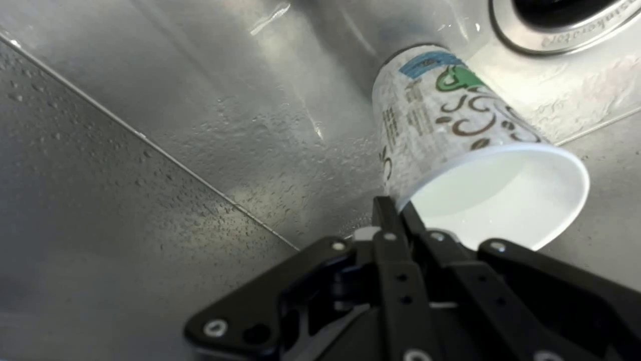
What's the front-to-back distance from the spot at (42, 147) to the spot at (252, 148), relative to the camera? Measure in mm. Measured from the camera, the spot at (252, 148) sits behind the spot at (42, 147) by 83 millimetres.
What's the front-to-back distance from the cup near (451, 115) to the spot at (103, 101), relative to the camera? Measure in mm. Measured from the camera, the spot at (103, 101) sits behind the cup near (451, 115) by 48 millimetres.
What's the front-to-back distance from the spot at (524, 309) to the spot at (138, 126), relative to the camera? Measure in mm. Measured from the camera, the spot at (138, 126) sits behind the spot at (524, 309) by 145 millimetres.
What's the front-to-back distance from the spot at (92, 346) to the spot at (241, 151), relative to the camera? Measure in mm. Measured from the camera, the spot at (241, 151) sits behind the spot at (92, 346) by 105 millimetres.
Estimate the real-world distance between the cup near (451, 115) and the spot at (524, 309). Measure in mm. A straight line from the cup near (451, 115) to the spot at (524, 309) would be 102 millimetres long.
